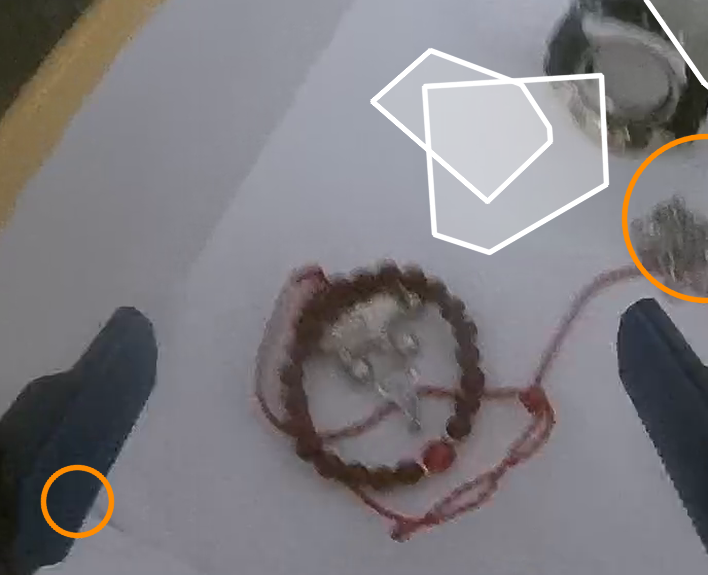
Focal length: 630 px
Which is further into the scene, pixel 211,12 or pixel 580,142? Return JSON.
{"value": "pixel 580,142"}
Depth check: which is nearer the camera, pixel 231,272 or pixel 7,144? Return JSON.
{"value": "pixel 7,144"}
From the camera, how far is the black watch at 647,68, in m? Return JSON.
{"value_m": 0.189}
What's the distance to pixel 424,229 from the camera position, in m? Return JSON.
{"value_m": 0.213}
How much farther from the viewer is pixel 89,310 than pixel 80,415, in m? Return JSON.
{"value_m": 0.074}
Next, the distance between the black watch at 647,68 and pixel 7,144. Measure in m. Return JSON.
{"value_m": 0.193}
